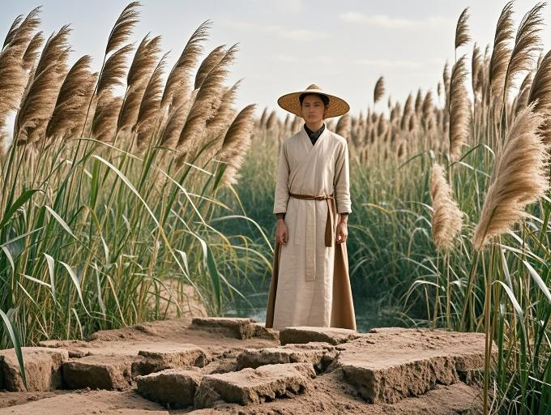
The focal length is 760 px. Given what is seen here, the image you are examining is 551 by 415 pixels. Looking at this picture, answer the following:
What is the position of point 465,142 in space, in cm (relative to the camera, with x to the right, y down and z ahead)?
(146, -50, 585)

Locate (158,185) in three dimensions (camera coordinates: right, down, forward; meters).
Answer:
(-0.79, -0.15, 5.13)

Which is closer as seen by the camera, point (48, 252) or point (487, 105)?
point (48, 252)

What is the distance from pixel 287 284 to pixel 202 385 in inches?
73.8

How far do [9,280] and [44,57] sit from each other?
4.03 feet

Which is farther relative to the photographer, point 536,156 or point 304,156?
point 304,156

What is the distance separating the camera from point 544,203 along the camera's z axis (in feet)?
12.2

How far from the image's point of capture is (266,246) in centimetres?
878

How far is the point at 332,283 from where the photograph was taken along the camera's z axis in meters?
5.09

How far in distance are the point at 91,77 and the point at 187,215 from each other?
6.61 ft

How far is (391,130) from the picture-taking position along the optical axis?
378 inches

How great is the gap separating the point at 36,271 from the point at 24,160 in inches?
34.5

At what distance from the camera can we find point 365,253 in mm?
7363

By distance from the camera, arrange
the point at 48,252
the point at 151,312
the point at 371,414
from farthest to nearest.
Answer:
the point at 151,312, the point at 48,252, the point at 371,414

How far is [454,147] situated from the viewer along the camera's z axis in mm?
5020

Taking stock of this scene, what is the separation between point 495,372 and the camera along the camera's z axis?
3428 mm

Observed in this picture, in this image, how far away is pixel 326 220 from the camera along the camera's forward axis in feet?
16.4

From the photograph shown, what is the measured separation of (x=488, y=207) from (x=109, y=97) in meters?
3.05

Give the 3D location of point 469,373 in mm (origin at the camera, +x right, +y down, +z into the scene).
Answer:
(913, 780, 3582)

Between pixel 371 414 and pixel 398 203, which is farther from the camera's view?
pixel 398 203

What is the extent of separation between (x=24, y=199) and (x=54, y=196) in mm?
1338

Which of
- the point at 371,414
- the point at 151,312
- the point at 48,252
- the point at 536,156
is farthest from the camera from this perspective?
the point at 151,312

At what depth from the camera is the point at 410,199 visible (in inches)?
291
